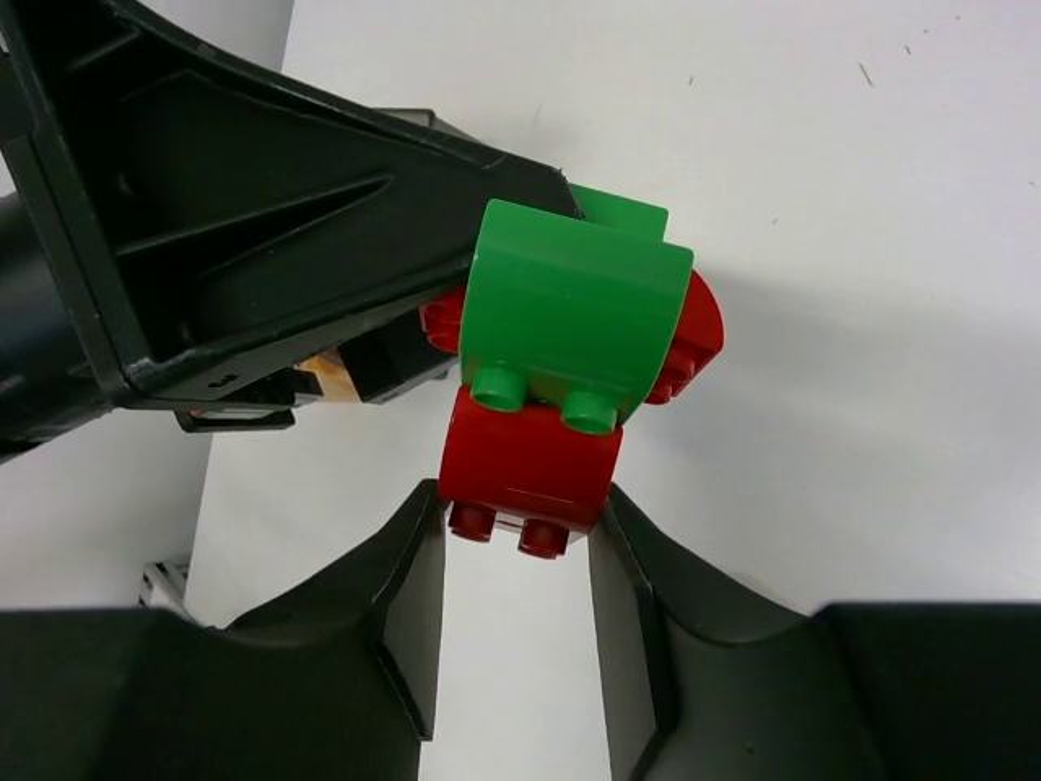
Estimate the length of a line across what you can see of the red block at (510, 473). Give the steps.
Physical span ≈ 3.2 cm
Edges: (443, 456), (606, 497)
Apparent span = √((606 - 443)² + (497 - 456)²) = 168 px
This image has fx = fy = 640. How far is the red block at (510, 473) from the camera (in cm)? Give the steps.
Distance from the camera = focal length × physical span / apparent span = 640 × 3.2 / 168 = 12.2 cm
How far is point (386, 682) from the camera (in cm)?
7.3
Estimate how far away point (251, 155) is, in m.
0.117
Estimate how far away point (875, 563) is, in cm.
26.4
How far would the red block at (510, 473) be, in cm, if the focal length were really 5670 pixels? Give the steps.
Distance from the camera = focal length × physical span / apparent span = 5670 × 3.2 / 168 = 108.0 cm
